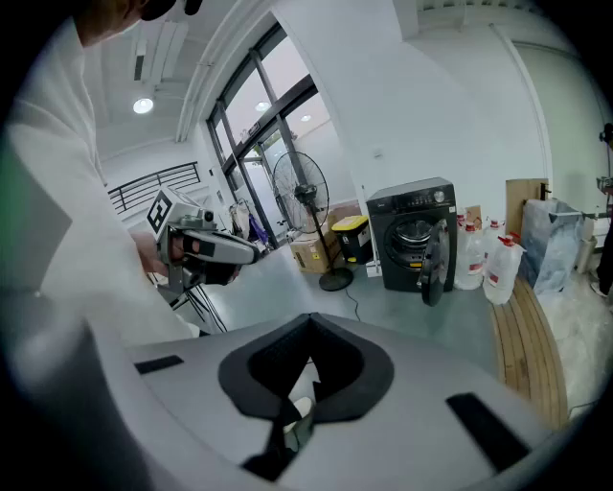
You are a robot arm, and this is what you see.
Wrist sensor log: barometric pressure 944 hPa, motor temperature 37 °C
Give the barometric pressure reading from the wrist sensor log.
944 hPa

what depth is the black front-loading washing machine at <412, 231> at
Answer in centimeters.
About 93.4 cm.

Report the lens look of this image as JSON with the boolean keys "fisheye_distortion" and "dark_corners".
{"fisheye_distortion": true, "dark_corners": true}

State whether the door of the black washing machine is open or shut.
Open

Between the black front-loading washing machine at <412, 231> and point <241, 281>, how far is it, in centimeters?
About 289.0 cm.

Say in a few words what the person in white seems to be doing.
Holding a hand-held gripper device

